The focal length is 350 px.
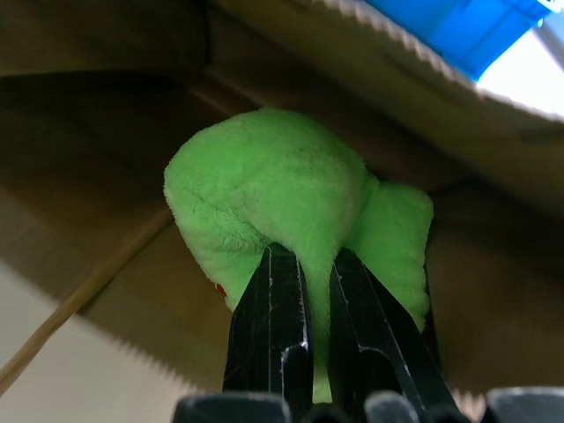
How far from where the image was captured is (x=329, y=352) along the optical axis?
0.07 metres

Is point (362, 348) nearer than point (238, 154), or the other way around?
point (362, 348)

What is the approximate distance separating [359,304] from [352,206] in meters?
0.04

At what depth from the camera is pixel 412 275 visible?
0.12 m

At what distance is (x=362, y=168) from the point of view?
0.11 meters

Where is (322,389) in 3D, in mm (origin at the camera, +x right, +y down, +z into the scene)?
(10, 38, 73)

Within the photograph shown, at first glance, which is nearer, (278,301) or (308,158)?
(278,301)

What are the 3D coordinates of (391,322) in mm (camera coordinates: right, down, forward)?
(21, 21, 65)

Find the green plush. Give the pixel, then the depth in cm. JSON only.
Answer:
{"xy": [282, 195], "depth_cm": 9.0}

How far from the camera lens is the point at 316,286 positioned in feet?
0.25

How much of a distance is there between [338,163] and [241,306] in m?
0.05

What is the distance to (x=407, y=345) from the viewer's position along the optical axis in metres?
0.06

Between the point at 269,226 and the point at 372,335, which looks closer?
the point at 372,335

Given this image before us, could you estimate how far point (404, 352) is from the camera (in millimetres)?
60

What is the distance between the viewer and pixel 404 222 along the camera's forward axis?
0.12m

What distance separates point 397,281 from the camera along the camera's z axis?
0.368 ft

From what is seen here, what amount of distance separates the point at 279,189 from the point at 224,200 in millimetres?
16

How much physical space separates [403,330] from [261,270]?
31mm
